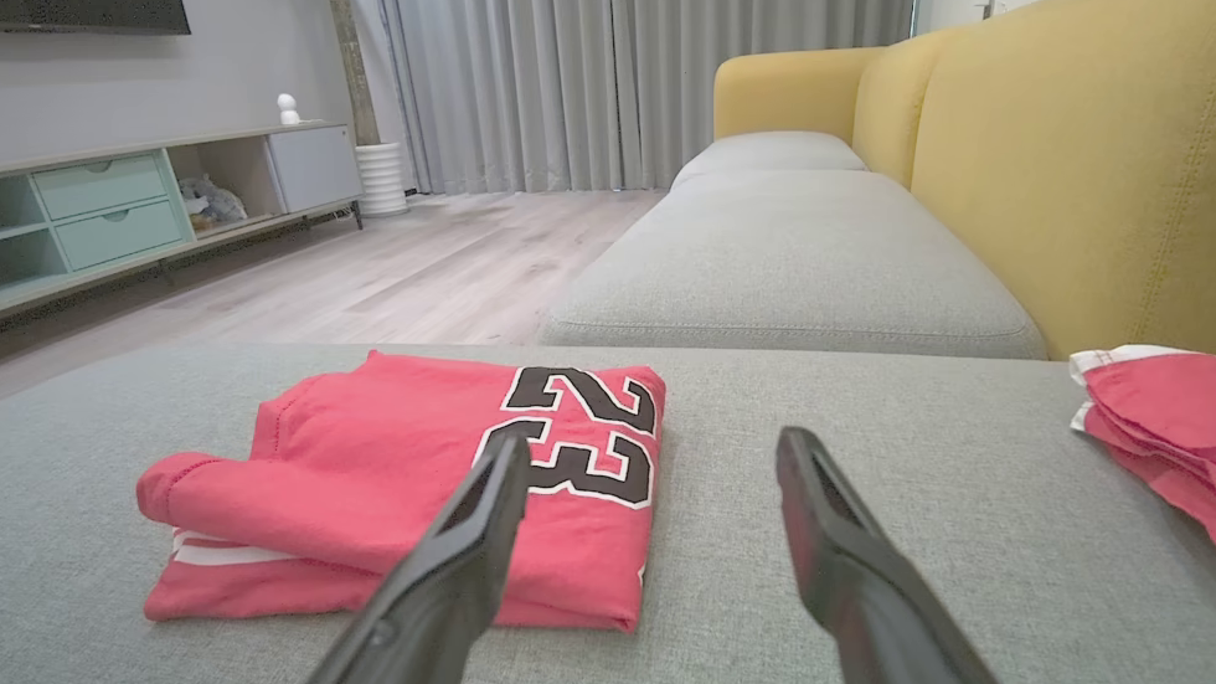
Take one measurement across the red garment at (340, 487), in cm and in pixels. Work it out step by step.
Real size ≈ 21.5 cm
Opposite edges: (139, 483), (653, 495)
Apparent size = √((653 − 139)² + (495 − 483)²) = 514 px
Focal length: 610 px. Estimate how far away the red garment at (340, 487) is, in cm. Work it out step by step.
Distance from the camera = focal length × real size ÷ apparent size = 610 × 21.5 ÷ 514 = 25.5 cm
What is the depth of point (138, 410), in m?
0.428
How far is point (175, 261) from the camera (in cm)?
245.8
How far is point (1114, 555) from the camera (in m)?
0.250
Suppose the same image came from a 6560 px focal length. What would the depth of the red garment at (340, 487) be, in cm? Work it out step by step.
Distance from the camera = focal length × real size ÷ apparent size = 6560 × 21.5 ÷ 514 = 274.4 cm
